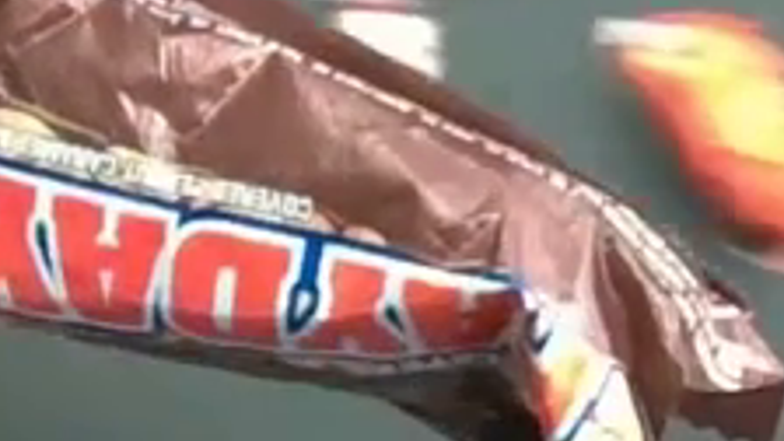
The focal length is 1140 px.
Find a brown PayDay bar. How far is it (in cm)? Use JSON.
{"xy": [61, 141], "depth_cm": 10.0}
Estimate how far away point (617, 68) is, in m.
0.312
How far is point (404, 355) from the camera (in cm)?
10.3
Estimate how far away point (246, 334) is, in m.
0.102
